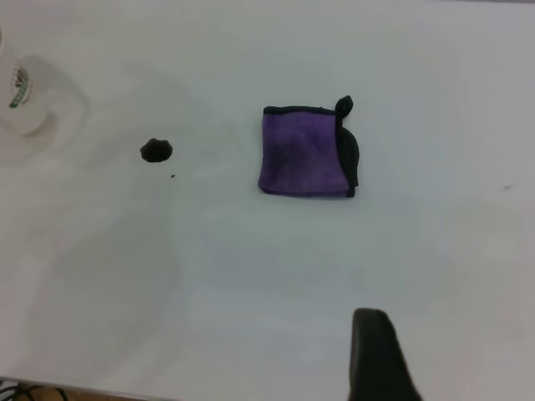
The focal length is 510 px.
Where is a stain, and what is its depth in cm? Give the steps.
Pixel: (156, 150)
Opposite edges: (140, 150), (172, 150)
Size in the image = 172 - 140 = 32 px
True size ≈ 4.0 cm
Distance from the camera = focal length × true size / size in the image = 510 × 4.0 / 32 = 63.8 cm
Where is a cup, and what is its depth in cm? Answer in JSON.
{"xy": [22, 113], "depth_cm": 59.5}
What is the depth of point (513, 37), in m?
0.65
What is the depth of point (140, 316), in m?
0.51
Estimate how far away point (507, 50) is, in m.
0.64
